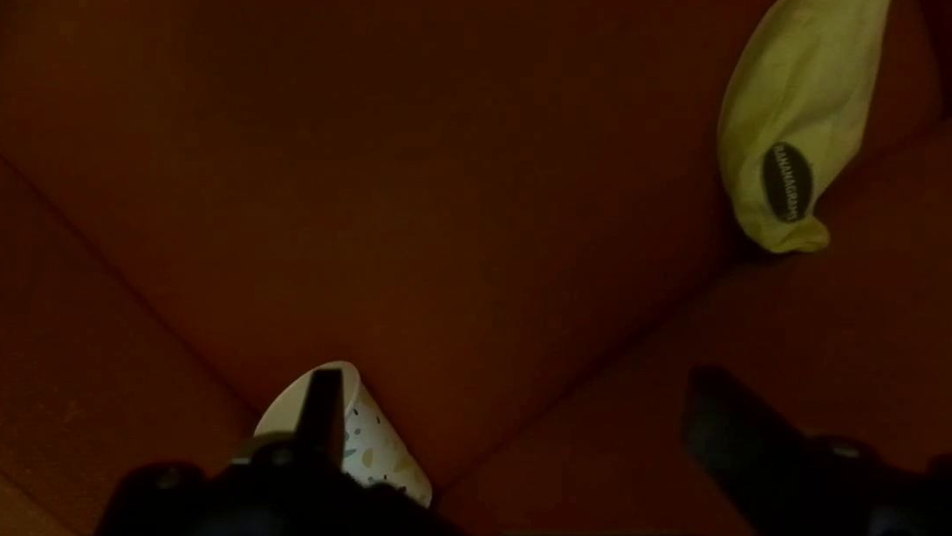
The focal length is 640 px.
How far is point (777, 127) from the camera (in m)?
0.404
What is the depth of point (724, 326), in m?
0.448
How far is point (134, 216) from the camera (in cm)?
41.4
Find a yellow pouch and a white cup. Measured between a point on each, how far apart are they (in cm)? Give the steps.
Yellow pouch: at (803, 79), depth ~ 39.9 cm
White cup: at (377, 463), depth ~ 41.1 cm
Difference in the image plane ~ 35.9 cm
Depth difference = 41.1 - 39.9 = 1.2 cm
Distance = sqrt(difference in the image plane**2 + depth difference**2) = sqrt(35.9**2 + 1.2**2) = 35.9 cm
